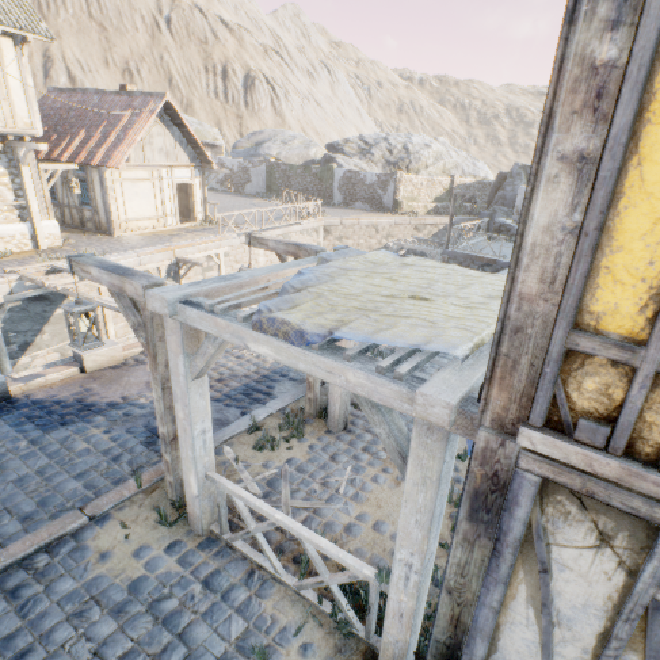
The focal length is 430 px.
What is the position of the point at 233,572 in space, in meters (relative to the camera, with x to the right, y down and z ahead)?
(-1.06, 2.72, 4.80)

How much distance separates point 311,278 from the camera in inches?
183

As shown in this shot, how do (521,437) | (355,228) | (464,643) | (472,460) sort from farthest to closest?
1. (355,228)
2. (464,643)
3. (472,460)
4. (521,437)

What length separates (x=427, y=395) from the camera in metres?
2.61

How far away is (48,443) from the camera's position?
6859mm

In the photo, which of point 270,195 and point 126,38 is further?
point 126,38

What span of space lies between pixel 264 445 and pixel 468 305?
4.16 m

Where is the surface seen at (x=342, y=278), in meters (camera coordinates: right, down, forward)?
(0.15, -0.54, 4.68)

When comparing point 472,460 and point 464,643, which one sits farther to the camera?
point 464,643

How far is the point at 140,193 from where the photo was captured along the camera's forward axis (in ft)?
70.9

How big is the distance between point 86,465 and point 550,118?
22.9 feet

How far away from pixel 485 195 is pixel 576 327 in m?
42.7

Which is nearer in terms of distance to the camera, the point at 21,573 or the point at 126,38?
the point at 21,573

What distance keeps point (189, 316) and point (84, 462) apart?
12.6 ft

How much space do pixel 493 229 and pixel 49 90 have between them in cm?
2568

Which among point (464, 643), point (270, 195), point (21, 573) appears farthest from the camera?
point (270, 195)

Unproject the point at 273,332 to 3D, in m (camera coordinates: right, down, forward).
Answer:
(-0.44, 0.03, 3.49)

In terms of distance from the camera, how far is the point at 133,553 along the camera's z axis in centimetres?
503

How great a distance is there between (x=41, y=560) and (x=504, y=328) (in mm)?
5550

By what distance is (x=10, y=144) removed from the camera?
16.7 metres

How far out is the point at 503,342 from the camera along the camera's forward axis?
222 cm

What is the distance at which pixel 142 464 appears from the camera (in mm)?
6472

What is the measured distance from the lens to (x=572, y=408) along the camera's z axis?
2.08 meters
